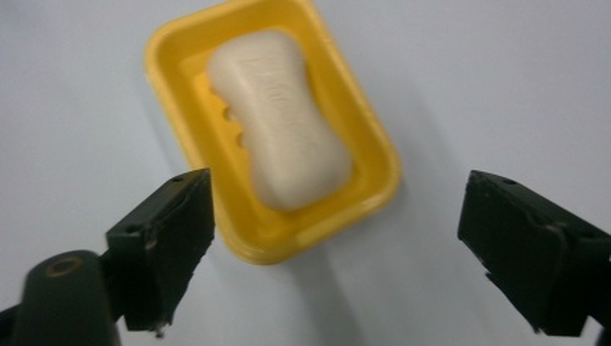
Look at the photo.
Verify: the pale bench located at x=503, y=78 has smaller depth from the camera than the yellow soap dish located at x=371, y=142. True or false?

False

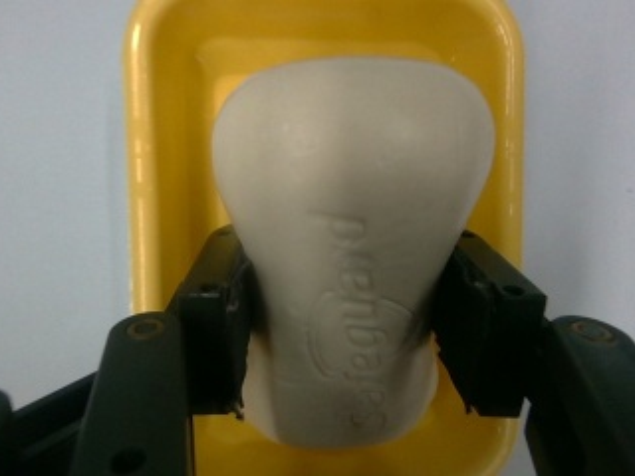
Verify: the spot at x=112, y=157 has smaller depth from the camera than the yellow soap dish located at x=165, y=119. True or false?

False

